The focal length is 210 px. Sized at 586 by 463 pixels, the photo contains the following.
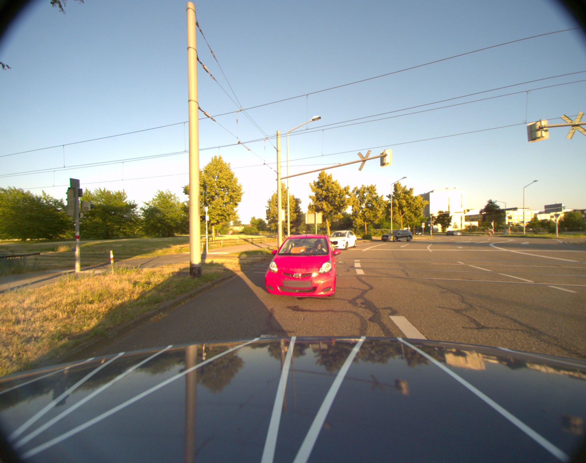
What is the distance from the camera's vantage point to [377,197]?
32620 millimetres

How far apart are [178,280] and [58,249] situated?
23032mm

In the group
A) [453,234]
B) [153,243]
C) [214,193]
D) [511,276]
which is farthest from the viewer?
[453,234]

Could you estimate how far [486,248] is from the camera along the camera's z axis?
51.5 feet

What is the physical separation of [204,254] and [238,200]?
8217 millimetres

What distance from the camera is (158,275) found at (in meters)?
8.12

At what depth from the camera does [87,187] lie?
38055 millimetres

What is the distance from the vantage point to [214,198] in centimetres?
2294

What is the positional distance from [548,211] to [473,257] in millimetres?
34149

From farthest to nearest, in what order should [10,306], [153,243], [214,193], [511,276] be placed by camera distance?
[153,243]
[214,193]
[511,276]
[10,306]

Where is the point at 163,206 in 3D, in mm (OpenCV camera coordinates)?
(-25980, -5442, 40790)

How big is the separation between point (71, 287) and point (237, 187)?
18826 millimetres

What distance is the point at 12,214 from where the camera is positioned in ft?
100

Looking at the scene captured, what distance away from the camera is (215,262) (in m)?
11.5

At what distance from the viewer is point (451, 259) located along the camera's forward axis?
10846mm

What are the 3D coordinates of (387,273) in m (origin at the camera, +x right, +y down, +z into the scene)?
(3.56, 1.50, 7.86)

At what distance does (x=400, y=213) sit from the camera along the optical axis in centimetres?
3909

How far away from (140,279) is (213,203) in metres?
16.3

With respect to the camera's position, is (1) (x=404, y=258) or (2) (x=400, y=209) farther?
(2) (x=400, y=209)

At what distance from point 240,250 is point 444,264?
567 inches

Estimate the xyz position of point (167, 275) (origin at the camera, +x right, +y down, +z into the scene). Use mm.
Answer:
(-4934, 1615, 7990)

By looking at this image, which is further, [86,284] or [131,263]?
[131,263]

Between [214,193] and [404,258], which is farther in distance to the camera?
[214,193]
